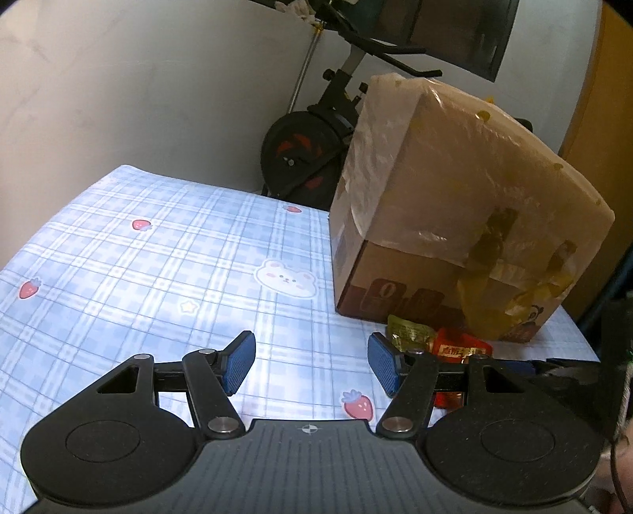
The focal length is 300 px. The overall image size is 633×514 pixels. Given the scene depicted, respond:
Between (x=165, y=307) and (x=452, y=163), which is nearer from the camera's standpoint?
(x=452, y=163)

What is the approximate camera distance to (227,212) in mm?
390

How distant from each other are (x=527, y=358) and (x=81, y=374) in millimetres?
507

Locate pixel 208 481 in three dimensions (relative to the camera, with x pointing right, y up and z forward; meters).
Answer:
(-0.020, -0.040, 0.040)

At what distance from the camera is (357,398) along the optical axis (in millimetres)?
224

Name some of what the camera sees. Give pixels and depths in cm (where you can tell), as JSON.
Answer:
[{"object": "box", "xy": [454, 189], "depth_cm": 20.0}, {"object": "red packet", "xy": [461, 346], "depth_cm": 24.2}, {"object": "exercise bike", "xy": [312, 138], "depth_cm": 112.0}, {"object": "dark screen", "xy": [454, 28]}, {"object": "cloth", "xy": [158, 269], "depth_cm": 27.1}, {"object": "green-gold packet", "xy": [409, 330], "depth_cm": 27.0}]

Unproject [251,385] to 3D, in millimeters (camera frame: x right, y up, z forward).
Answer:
(-51, -93, 210)

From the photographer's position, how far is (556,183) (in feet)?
0.59

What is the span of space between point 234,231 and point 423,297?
0.781 feet

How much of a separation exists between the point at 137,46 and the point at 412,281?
0.97 metres

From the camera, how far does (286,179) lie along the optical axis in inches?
49.09

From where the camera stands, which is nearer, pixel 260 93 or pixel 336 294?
pixel 336 294

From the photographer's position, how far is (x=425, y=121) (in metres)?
0.17

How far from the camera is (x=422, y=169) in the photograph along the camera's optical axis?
194mm

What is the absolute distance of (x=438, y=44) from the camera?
39.97 inches

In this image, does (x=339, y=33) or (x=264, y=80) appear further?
(x=264, y=80)

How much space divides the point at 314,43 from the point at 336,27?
1.456ft

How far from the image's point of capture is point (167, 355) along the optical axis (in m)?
0.21
